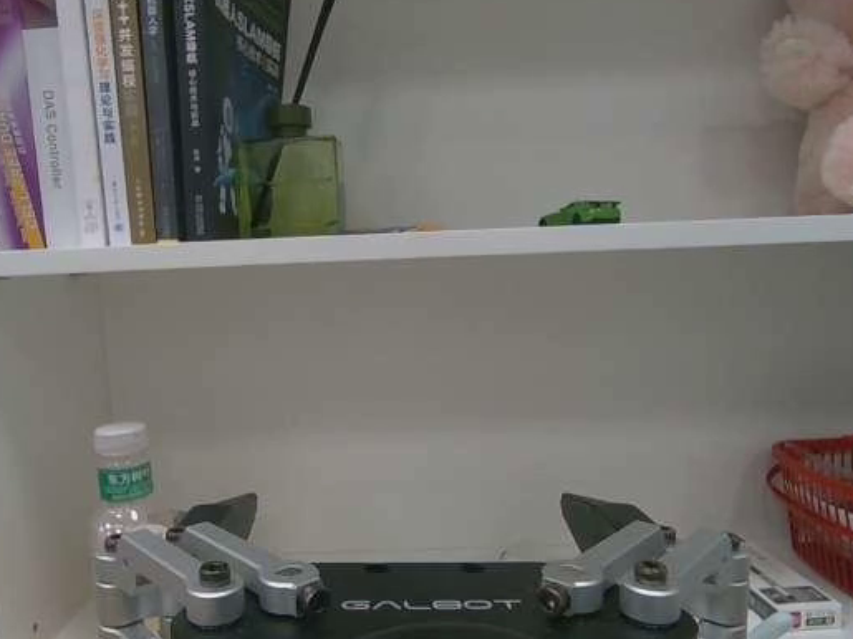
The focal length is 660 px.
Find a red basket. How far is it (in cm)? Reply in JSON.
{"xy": [835, 484], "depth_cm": 58.5}
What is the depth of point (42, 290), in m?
0.595
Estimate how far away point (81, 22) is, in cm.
49.1
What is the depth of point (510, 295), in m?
0.699
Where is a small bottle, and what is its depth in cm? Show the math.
Pixel: (292, 194)
Edges: (239, 169), (340, 169)
Size in the image = 340 - 239 = 101 px
Actual size: about 8.8 cm
Distance from the camera = focal length * actual size / size in the image = 660 * 8.8 / 101 = 57.5 cm
